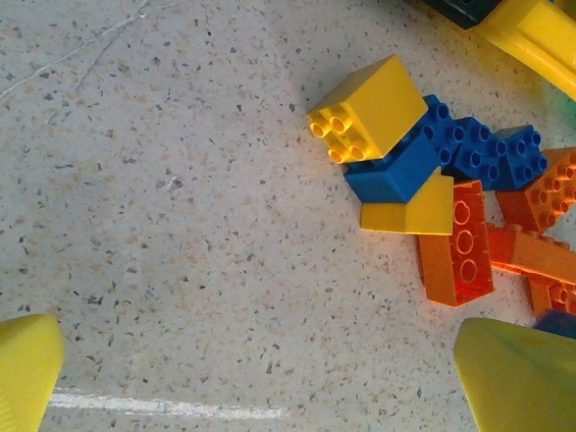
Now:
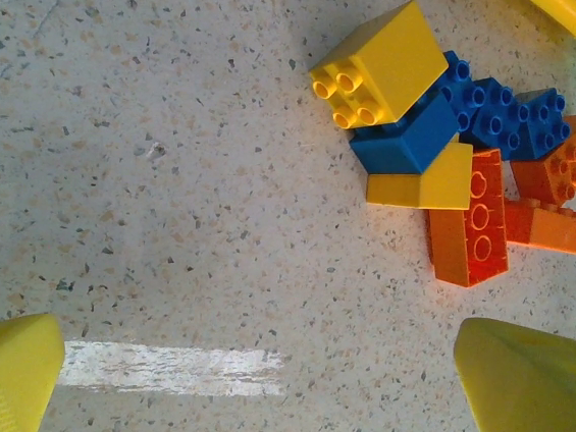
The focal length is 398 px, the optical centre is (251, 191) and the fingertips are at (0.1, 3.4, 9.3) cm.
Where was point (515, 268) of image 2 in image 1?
[505, 291]
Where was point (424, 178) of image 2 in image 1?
[409, 207]
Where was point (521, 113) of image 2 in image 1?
[499, 148]
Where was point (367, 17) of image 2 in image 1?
[358, 66]
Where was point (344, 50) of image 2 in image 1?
[337, 95]
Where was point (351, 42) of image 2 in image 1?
[343, 88]
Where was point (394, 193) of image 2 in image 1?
[383, 220]
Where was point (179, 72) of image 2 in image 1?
[195, 117]
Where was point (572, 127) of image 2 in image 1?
[550, 160]
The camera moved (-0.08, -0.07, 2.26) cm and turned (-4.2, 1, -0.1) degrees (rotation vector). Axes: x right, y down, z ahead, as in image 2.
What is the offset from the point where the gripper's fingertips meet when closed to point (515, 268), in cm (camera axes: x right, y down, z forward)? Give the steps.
Match in image 1: (505, 291)
Lens distortion: small
With the camera's turn undone = (505, 291) rotated by (4.2, -1, 0.1) degrees = (491, 260)
Disparity in x = 491 - 515 = -24 px
Pixels from centre = 491 - 251 = 240 px
Depth = (focal length · move right - pixels from centre · move ahead) / disparity = (398 · (-0.08) - 240 · 2.26) / (-24) = (-31.84 - 542.4) / (-24) = -574.24 / (-24) = 23.9 cm
Right of the camera ≈ 16.1 cm
Down from the camera ≈ 4.7 cm
Offset = (right, down, depth) - fingertips = (16.1, 4.7, 23.9) - (0.1, 3.4, 9.3) = (16.0, 1.3, 14.6) cm
Between the fingers? no
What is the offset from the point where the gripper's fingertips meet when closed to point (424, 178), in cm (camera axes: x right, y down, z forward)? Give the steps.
Match in image 1: (409, 207)
Lens distortion: small
With the camera's turn undone = (409, 207) rotated by (4.2, -1, 0.1) degrees = (401, 178)
Disparity in x = 401 - 424 = -23 px
Pixels from centre = 401 - 251 = 150 px
Depth = (focal length · move right - pixels from centre · move ahead) / disparity = (398 · (-0.08) - 150 · 2.26) / (-23) = (-31.84 - 339) / (-23) = -370.84 / (-23) = 16.1 cm
Right of the camera = (x - centre x) · depth / focal length = (424 - 251) · 16.1 / 398 = 7.0 cm
Down from the camera = (y - centre y) · depth / focal length = (178 - 191) · 16.1 / 398 = -0.5 cm
Offset = (right, down, depth) - fingertips = (7.0, -0.5, 16.1) - (0.1, 3.4, 9.3) = (6.9, -3.9, 6.8) cm
Between the fingers? no
